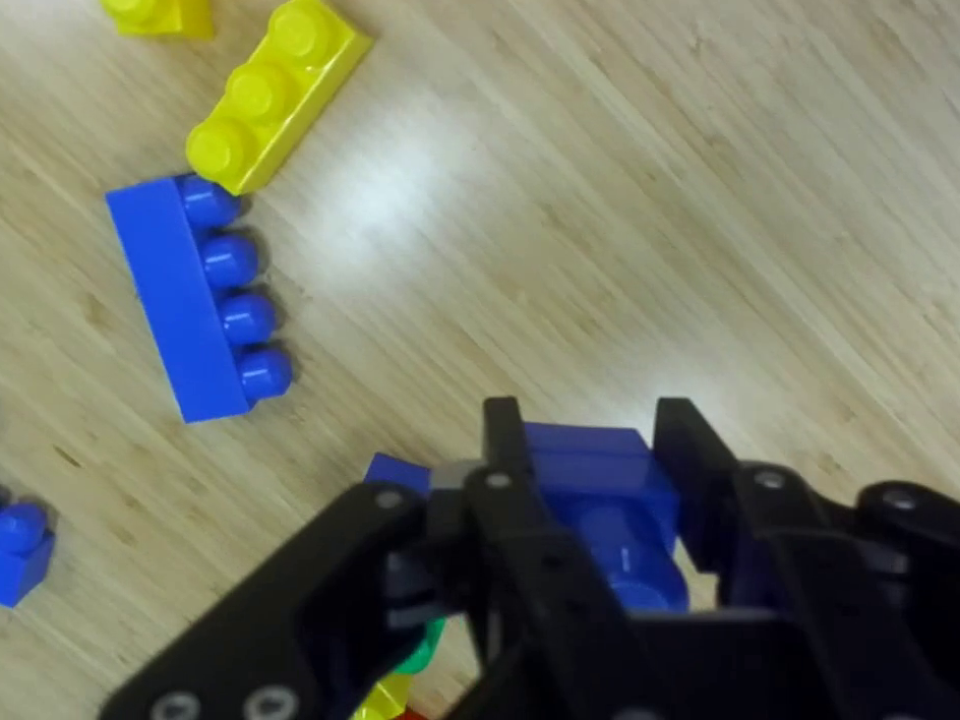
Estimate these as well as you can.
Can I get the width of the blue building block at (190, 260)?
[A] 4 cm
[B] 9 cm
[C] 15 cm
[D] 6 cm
D
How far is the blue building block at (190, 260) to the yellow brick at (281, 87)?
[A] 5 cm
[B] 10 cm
B
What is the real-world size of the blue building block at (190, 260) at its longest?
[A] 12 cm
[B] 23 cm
A
